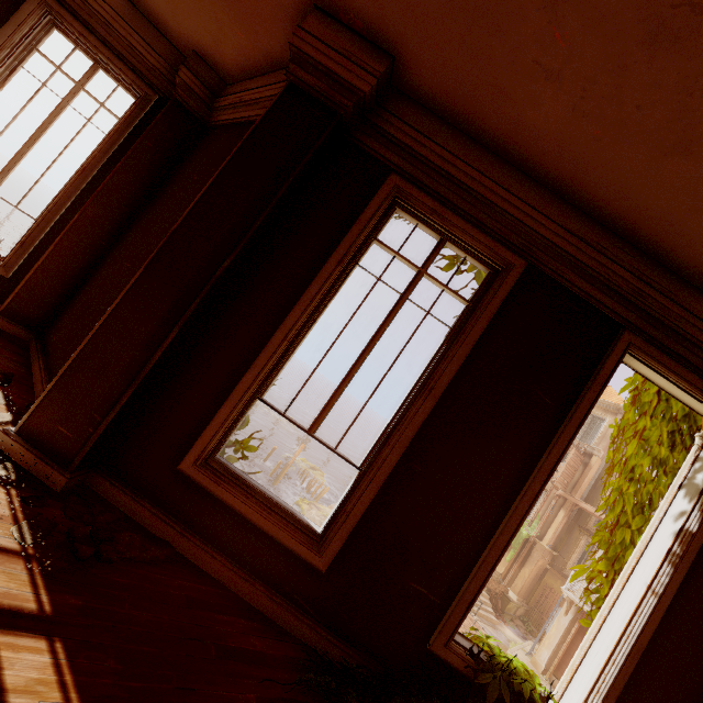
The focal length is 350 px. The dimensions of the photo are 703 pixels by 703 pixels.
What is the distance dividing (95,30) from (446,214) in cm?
463

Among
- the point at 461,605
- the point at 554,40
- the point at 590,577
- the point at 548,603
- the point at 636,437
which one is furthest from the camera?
the point at 548,603

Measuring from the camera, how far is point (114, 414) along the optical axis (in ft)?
7.98

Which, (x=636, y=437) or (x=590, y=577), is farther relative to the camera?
(x=636, y=437)

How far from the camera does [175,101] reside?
4199mm

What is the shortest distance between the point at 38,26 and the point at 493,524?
678 cm

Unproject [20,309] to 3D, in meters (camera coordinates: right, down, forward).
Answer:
(-3.74, -0.48, 3.97)

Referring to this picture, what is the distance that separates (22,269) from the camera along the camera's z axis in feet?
13.7

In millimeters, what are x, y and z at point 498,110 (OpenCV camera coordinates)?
(1031, -1695, 2471)

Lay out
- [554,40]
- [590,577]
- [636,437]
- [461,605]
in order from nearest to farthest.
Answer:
[554,40] < [461,605] < [590,577] < [636,437]

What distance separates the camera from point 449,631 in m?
2.53

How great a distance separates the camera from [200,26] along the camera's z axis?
3654mm

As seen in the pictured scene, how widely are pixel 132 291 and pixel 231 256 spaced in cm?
74

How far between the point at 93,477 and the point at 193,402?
33.9 inches

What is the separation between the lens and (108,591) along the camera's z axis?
75.4 inches

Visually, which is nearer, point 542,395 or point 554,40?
point 554,40

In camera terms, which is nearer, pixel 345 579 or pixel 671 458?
pixel 345 579

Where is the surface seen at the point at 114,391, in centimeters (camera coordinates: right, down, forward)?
(-164, 28, 243)

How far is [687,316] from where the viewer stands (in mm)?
2719

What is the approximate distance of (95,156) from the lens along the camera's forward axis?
4199mm

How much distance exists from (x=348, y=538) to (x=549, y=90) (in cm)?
327

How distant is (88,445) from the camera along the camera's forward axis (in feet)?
7.85

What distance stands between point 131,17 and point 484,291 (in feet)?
16.7
